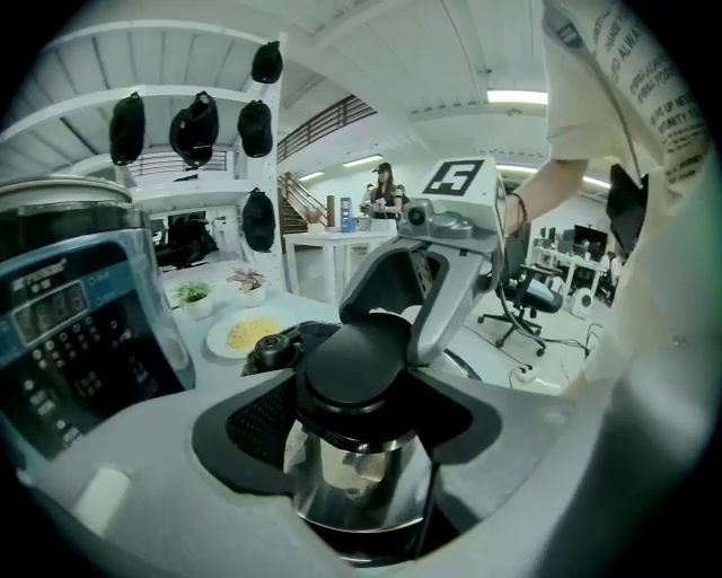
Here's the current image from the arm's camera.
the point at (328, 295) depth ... 123.0 centimeters
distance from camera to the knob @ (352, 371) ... 8.7 centimeters
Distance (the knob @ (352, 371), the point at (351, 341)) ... 2.3 centimeters
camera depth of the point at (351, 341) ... 10.7 centimeters
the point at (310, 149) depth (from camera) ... 389.6 centimeters
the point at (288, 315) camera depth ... 31.7 centimeters
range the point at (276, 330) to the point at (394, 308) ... 20.2 centimeters
